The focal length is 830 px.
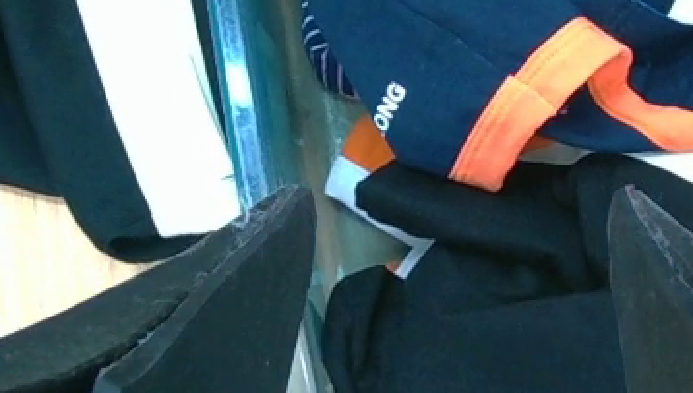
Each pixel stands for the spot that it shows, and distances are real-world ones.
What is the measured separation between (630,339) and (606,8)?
0.606 ft

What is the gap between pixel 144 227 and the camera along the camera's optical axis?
336 millimetres

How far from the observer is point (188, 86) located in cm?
35.5

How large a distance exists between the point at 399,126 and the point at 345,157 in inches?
2.75

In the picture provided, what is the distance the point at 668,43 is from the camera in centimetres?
28.4

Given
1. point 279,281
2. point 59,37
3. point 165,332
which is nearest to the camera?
point 165,332

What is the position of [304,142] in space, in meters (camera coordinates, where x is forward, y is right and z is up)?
(0.360, -0.016, 0.024)

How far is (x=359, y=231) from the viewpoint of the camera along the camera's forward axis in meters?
0.364

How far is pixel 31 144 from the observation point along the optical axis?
1.173ft

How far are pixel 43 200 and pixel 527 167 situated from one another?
0.201 meters

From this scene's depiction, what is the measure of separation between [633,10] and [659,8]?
1.5 cm

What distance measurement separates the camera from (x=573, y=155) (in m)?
0.302

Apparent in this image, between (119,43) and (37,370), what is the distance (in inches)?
11.70

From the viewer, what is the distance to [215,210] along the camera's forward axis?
341mm

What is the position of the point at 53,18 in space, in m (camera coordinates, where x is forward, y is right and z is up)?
(0.357, -0.117, 0.073)

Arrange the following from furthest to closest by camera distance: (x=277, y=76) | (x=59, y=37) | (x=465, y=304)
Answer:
(x=59, y=37), (x=277, y=76), (x=465, y=304)

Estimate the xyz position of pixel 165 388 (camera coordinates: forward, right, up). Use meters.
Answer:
(0.089, -0.017, -0.019)

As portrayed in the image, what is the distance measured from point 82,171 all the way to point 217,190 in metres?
0.052

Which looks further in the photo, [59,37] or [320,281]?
[59,37]

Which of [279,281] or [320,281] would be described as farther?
[320,281]

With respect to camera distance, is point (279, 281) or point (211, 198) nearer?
point (279, 281)

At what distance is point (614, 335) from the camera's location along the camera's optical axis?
262mm

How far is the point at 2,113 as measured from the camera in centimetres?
35.8
